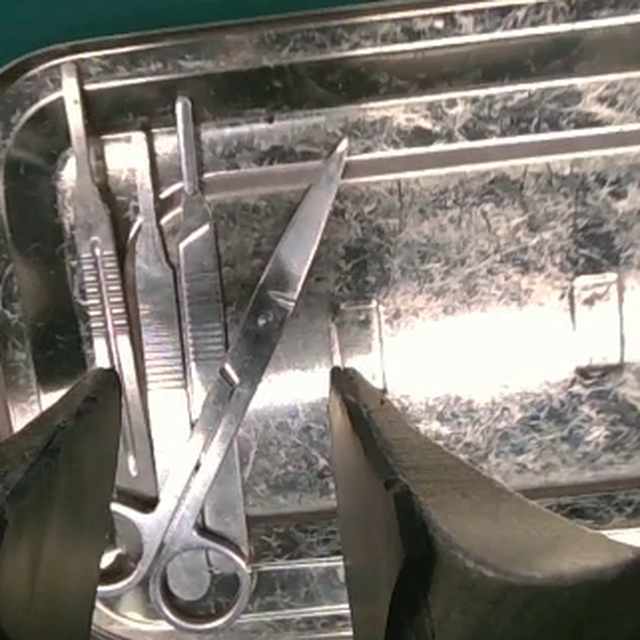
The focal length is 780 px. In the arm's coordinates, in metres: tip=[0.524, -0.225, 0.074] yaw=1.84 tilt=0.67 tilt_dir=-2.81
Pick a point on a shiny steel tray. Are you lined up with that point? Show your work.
Shiny steel tray: at (601, 254)
Spot straight below the gripper: (244, 312)
Gap right in the picture: about 0.088 m
Gap up in the picture: about 0.017 m
Picture right, in the arm's axes = (cos(yaw), sin(yaw)) = (cos(1.84), sin(1.84)) = (-0.266, 0.964)
Picture up, in the arm's axes = (-sin(yaw), cos(yaw)) = (-0.964, -0.266)
Move = gap right * picture right + gap up * picture up = 0.088 * (-0.266, 0.964) + 0.017 * (-0.964, -0.266) = (-0.040, 0.080) m
Target = tip + move = (0.524, -0.225) + (-0.040, 0.080) = (0.484, -0.145) m
Distance to move = sqrt((-0.040)^2 + 0.080^2) = 0.089 m
Lined up (within 0.02 m)? 0.089 >= 0.02, so no
